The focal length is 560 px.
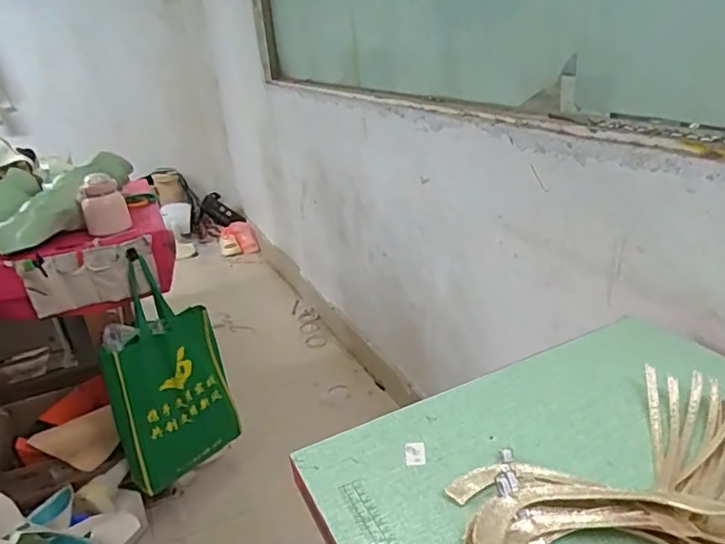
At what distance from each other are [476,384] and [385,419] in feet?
0.374

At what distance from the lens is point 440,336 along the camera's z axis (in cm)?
149.8

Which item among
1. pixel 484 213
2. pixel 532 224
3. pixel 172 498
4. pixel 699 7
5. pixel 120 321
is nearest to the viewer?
pixel 699 7

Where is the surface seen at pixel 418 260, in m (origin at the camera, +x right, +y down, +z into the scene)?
(0.151, -0.032, 1.500)

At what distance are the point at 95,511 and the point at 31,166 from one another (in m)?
0.977

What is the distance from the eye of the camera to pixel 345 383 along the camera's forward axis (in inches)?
78.67

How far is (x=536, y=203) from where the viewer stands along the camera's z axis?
1015mm

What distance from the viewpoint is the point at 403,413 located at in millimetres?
640

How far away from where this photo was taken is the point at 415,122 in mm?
1369

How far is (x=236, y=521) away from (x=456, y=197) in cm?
100.0

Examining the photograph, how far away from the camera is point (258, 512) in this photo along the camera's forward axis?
1.480 m

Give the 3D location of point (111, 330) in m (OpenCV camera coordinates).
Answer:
(-0.578, 0.135, 1.298)

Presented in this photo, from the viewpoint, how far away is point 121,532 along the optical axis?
120.7cm

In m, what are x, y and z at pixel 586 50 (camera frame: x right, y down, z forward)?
(0.357, -0.353, 0.884)

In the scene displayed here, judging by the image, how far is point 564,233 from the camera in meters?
0.976

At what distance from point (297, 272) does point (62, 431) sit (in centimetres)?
130.7

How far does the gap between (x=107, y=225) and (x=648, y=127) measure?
1163mm

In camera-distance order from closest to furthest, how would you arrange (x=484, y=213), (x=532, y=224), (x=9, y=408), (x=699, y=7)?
(x=699, y=7) < (x=532, y=224) < (x=484, y=213) < (x=9, y=408)

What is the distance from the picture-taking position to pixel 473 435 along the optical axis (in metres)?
0.593

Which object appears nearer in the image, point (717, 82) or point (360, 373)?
point (717, 82)

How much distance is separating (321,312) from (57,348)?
1.032 metres

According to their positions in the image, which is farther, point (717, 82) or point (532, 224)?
point (532, 224)

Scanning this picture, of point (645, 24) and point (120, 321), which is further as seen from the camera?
point (120, 321)
